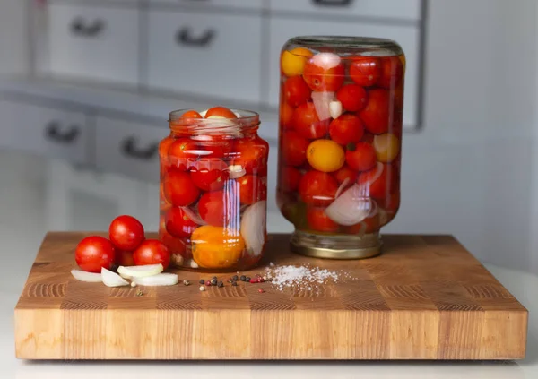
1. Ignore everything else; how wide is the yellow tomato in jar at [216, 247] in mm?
about 43 mm
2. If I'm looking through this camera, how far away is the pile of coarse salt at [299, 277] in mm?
about 1172 mm
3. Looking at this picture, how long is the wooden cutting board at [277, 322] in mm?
about 392 mm
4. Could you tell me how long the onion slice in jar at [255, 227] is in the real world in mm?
about 45 mm
